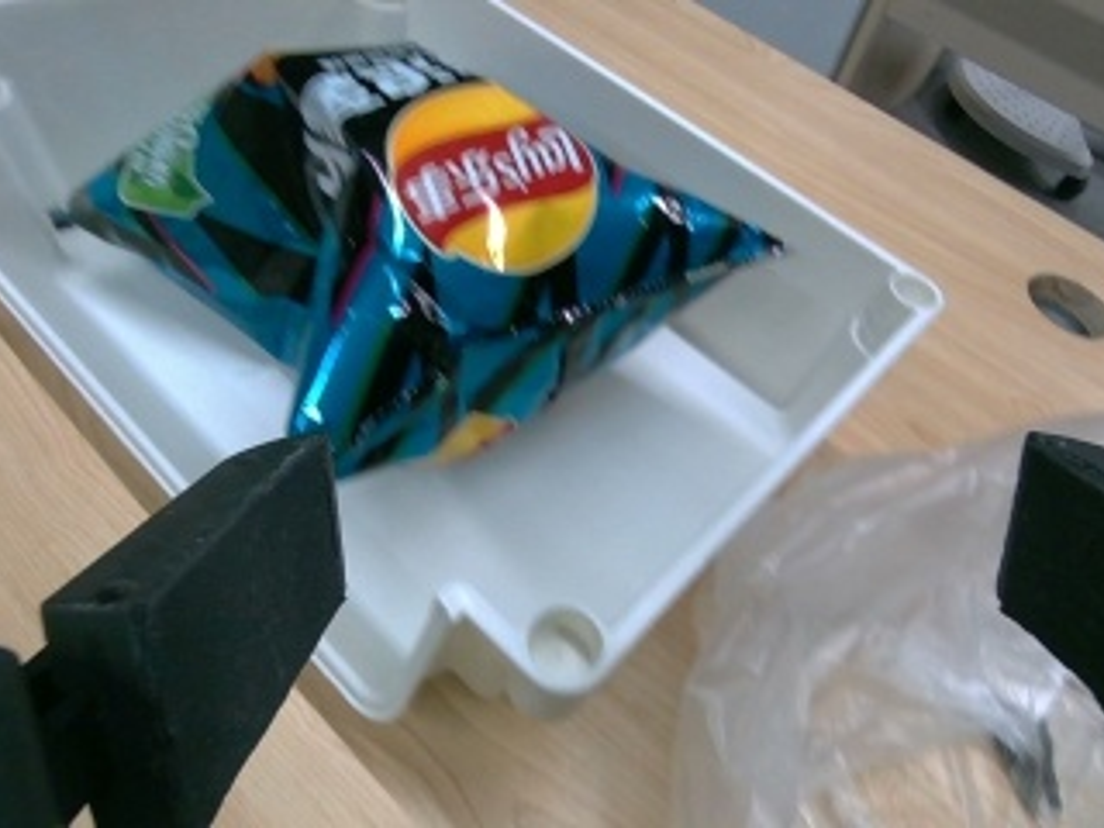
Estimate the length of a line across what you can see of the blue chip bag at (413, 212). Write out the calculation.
Physical size ≈ 11.9 cm
Edge pixels: (307, 56), (544, 404)
Size in pixels = √((544 - 307)² + (404 - 56)²) = 421 px
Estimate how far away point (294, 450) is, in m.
0.08
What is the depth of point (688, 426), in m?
0.30
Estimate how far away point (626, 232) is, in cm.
21.5
